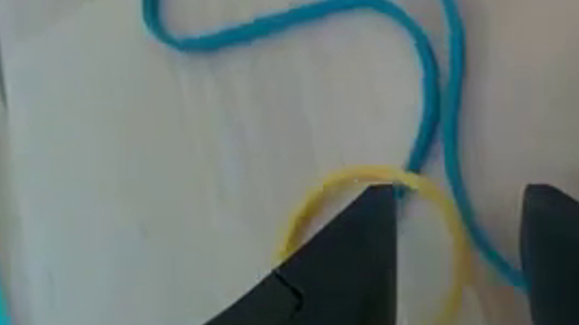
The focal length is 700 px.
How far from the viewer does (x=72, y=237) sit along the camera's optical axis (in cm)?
15.1

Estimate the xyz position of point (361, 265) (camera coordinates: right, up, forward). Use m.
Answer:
(0.008, -0.011, 0.078)

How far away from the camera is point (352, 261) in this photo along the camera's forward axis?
79mm

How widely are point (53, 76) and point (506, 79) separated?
0.334 feet

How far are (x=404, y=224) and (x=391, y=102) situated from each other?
0.021m

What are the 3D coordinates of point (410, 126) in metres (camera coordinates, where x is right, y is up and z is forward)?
(0.021, 0.006, 0.120)

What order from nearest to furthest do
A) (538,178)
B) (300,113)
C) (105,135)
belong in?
(538,178)
(300,113)
(105,135)

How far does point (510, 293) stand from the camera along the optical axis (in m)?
0.107

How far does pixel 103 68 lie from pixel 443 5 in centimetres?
7.7

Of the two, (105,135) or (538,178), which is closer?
(538,178)

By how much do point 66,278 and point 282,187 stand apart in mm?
51

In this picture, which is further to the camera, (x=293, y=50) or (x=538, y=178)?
(x=293, y=50)

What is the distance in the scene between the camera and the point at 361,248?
0.082 metres

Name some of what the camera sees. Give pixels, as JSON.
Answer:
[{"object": "yellow band", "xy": [426, 265]}]

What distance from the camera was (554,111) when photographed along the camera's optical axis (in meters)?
0.108

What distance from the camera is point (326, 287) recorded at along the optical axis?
0.073 metres

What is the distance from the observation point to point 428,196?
116mm

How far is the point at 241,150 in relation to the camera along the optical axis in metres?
0.136
